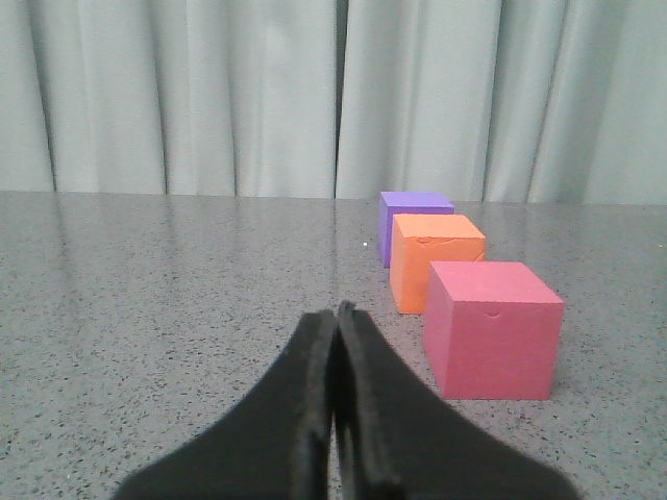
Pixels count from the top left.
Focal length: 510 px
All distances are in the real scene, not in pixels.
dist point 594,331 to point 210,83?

Around 53.4 cm, point to point.

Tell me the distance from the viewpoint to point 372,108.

70.1 cm or so.

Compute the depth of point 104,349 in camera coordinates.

Roughly 33.2 cm from the viewpoint.

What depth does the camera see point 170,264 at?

47.6 cm, roughly.

